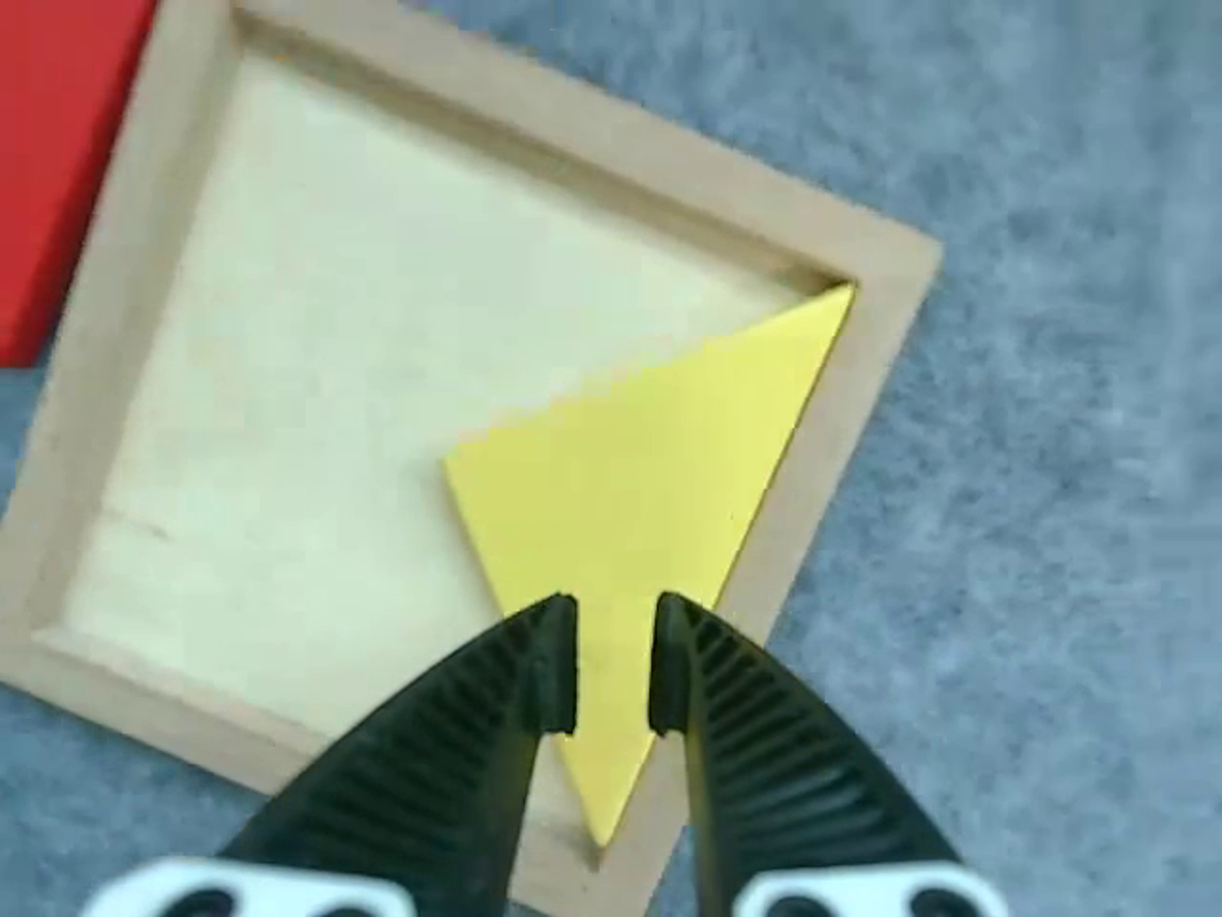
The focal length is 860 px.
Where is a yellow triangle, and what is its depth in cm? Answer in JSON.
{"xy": [613, 497], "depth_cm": 13.2}
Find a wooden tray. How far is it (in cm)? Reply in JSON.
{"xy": [375, 234], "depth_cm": 13.6}
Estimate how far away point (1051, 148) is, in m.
0.133
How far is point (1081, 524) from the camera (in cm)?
14.0
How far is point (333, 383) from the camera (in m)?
0.140
